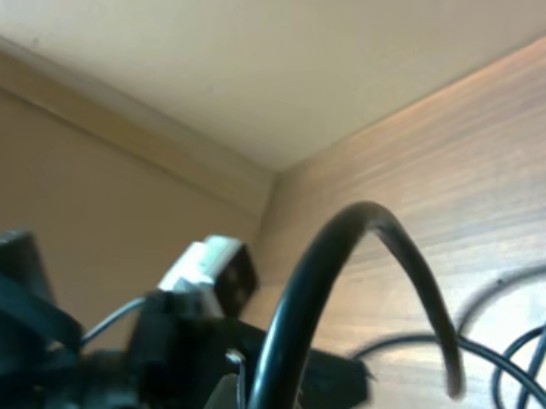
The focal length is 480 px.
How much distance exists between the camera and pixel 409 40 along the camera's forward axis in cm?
62.3

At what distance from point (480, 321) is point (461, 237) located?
103 millimetres

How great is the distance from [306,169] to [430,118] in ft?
1.092

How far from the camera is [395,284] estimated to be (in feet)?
1.925

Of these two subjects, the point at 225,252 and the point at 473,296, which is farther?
the point at 473,296

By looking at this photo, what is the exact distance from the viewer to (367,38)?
0.645 m

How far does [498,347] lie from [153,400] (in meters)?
0.340

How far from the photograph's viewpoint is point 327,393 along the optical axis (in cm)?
21.0

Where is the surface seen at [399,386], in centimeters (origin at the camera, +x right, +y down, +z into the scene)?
(13.6, 19.5, 50.8)

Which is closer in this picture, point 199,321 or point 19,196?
point 199,321

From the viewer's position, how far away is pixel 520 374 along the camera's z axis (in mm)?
374

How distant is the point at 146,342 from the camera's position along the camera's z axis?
216 mm

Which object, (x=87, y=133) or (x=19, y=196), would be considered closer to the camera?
(x=19, y=196)

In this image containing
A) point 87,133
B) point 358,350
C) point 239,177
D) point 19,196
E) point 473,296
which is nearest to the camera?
point 473,296

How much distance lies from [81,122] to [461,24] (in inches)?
27.41

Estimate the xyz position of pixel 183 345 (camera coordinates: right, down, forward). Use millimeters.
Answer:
(-42, 67, 222)

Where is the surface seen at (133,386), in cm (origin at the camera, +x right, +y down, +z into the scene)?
(-6.1, 7.9, 20.2)

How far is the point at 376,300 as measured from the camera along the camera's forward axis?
0.605 meters

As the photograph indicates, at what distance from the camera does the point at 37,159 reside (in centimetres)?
89.4

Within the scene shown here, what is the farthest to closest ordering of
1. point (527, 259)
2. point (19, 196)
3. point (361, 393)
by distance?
point (19, 196)
point (527, 259)
point (361, 393)

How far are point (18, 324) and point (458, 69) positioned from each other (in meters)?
0.606

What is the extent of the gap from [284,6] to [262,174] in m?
0.475

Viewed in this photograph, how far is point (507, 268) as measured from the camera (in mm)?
457
